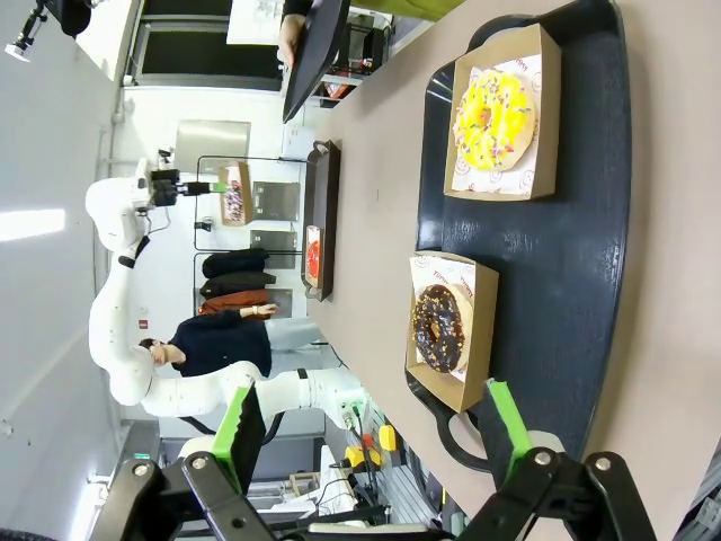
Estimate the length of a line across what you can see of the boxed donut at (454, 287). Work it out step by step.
Physical size ≈ 15.2 cm
Edge pixels: (449, 405), (454, 255)
Apparent size = √((454 − 449)² + (405 − 255)²) = 150 px
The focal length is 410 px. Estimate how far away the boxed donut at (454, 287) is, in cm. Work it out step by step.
Distance = focal length × physical size ÷ apparent size = 410 × 15.2 ÷ 150 = 41.5 cm
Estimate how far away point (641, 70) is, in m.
0.206
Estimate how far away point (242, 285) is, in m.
4.075
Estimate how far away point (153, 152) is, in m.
3.813
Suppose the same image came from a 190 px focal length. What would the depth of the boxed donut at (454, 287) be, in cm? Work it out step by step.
Distance = focal length × physical size ÷ apparent size = 190 × 15.2 ÷ 150 = 19.3 cm
